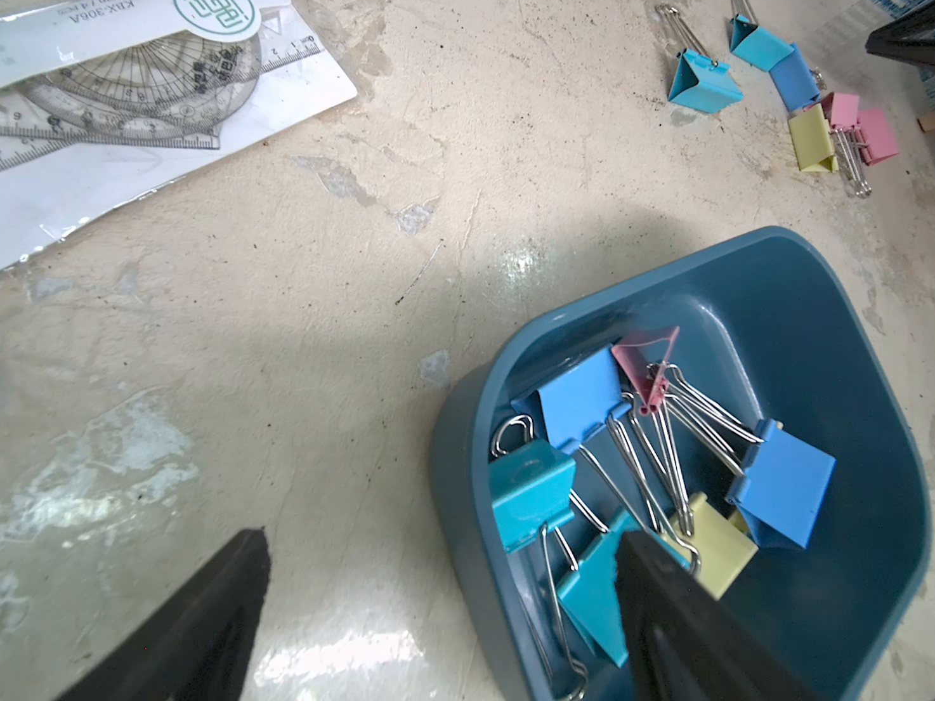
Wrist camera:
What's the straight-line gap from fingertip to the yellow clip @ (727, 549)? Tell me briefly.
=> approx 18.1 cm
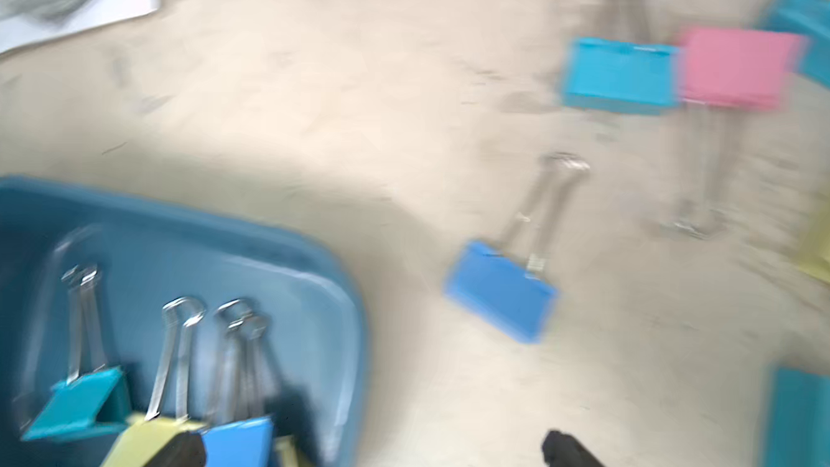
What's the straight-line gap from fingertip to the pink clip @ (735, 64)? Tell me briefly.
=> approx 25.3 cm
